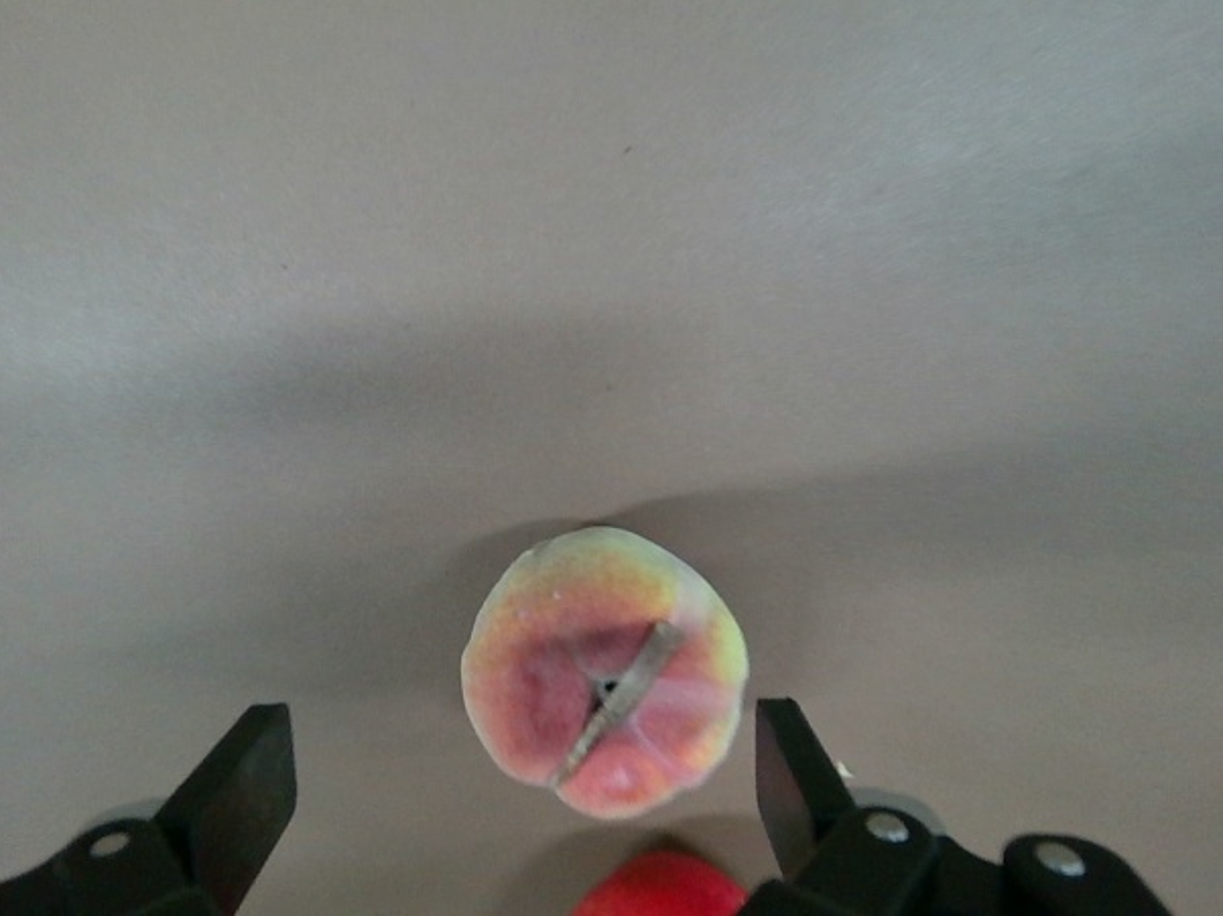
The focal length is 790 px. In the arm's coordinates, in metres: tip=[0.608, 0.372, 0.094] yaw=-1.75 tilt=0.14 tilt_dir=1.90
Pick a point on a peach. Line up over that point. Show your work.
Peach: pixel (606, 661)
Where the gripper would land: (554, 633)
Gap right in the image ≈ 0.013 m
Gap up in the image ≈ -0.007 m
Image right, in the arm's axes = (cos(yaw), sin(yaw)) = (cos(-1.75), sin(-1.75)) = (-0.178, -0.984)
Image up, in the arm's axes = (-sin(yaw), cos(yaw)) = (0.984, -0.178)
Move = gap right * image right + gap up * image up = 0.013 * (-0.178, -0.984) + (-0.007) * (0.984, -0.178) = (-0.009, -0.012) m
Goal = tip + move = (0.608, 0.372) + (-0.009, -0.012) = (0.599, 0.360) m
Distance to move = sqrt((-0.009)^2 + (-0.012)^2) = 0.015 m
Lined up to begin with (within 0.02 m)? 0.015 < 0.02, so yes
